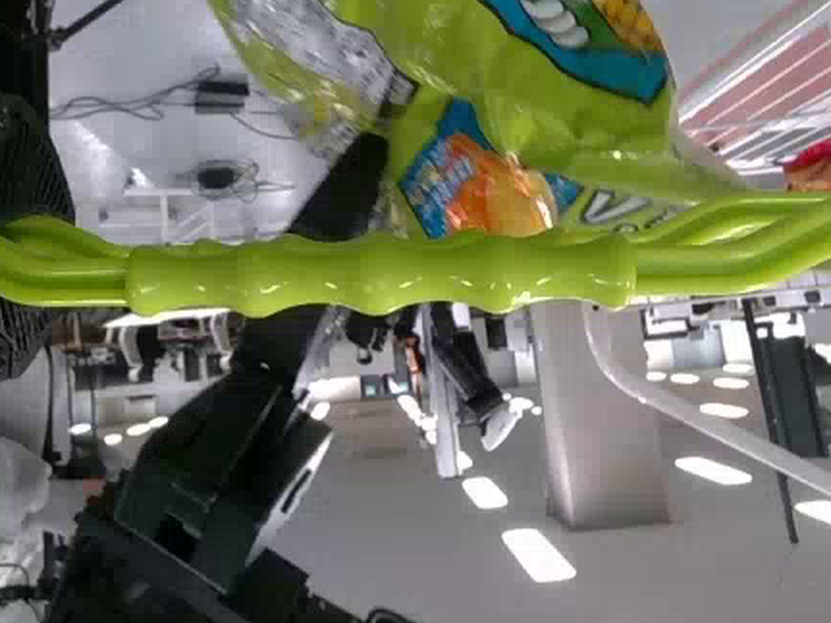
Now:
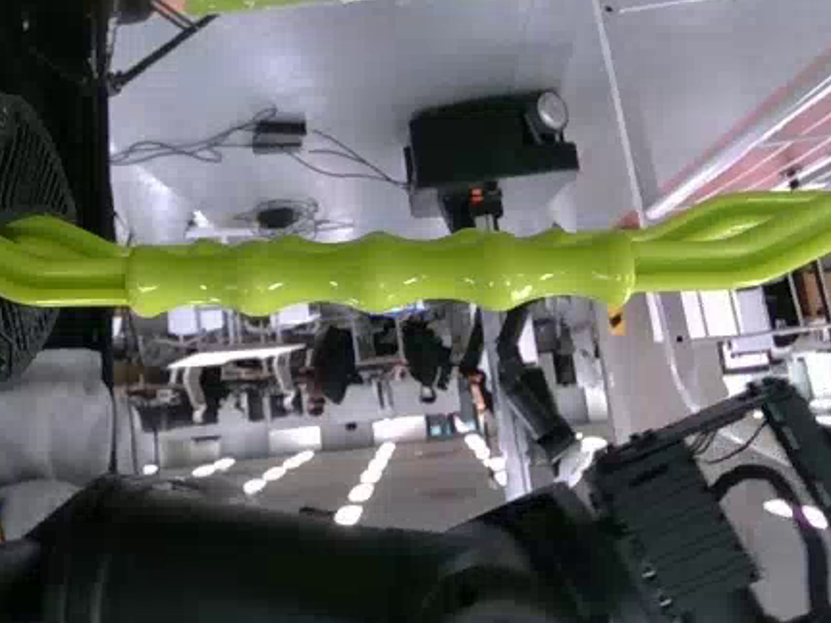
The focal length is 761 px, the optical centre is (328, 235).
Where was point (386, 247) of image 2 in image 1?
moved
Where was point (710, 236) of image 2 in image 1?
moved
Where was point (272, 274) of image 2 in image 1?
moved
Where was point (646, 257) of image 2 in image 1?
moved
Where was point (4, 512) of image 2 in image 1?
out of view
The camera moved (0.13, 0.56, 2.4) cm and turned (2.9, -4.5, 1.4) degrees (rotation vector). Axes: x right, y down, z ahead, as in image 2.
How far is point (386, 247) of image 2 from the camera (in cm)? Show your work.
Match in image 1: it moved, so can't triangulate
Estimated depth: about 16.0 cm
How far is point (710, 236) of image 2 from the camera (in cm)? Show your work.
Match in image 1: it moved, so can't triangulate
Estimated depth: about 16.5 cm
